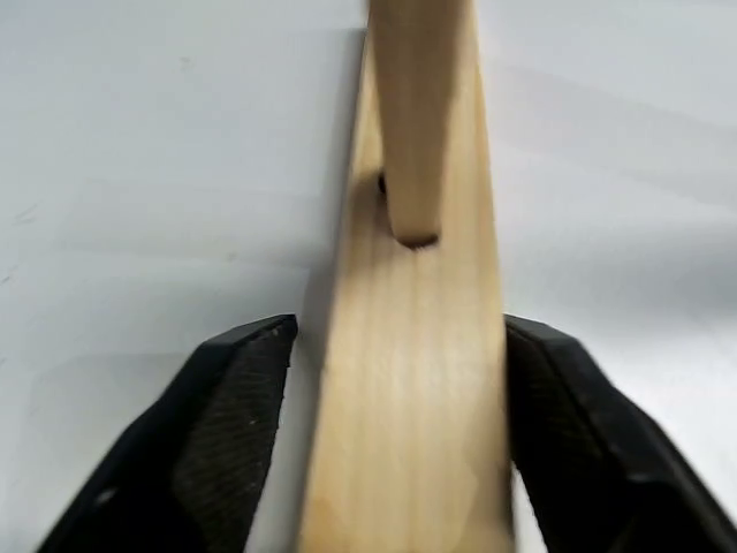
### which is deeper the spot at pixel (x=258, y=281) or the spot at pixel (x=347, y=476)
The spot at pixel (x=258, y=281), I'd say.

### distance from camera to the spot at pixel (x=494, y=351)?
I'd say 3.0 inches.

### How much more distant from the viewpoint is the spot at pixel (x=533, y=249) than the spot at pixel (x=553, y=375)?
Roughly 1.5 inches farther from the camera.

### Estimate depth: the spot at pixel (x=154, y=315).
The depth is 3.6 inches.

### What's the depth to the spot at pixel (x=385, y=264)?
3.3 inches or so.

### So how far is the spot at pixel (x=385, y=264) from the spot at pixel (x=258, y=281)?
About 1.5 inches apart.

